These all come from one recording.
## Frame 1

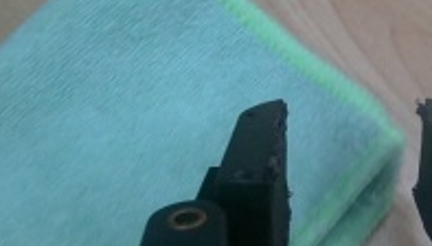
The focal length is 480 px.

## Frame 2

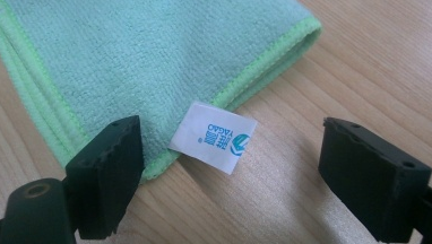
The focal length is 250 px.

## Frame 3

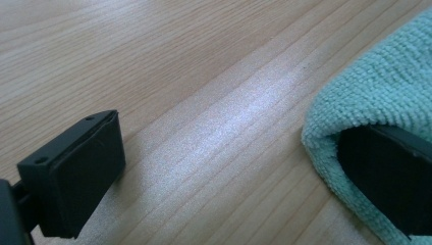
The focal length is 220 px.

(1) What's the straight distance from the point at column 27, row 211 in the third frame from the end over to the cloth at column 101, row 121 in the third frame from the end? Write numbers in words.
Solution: three centimetres
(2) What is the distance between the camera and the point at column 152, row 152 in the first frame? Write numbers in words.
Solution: fourteen centimetres
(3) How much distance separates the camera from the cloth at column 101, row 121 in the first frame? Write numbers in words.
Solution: sixteen centimetres
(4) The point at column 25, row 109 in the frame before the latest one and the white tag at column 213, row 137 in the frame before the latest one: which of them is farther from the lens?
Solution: the point at column 25, row 109 in the frame before the latest one
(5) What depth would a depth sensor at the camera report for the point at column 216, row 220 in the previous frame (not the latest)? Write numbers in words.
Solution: ten centimetres
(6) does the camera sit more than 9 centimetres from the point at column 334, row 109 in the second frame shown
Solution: yes
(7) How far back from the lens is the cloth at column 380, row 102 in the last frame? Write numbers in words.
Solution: seven centimetres
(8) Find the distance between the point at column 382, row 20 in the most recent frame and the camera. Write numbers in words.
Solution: thirteen centimetres
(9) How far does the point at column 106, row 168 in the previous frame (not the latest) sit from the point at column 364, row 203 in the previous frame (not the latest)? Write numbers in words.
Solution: seven centimetres
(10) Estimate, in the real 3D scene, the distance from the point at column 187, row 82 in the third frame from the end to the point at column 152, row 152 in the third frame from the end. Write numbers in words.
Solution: two centimetres
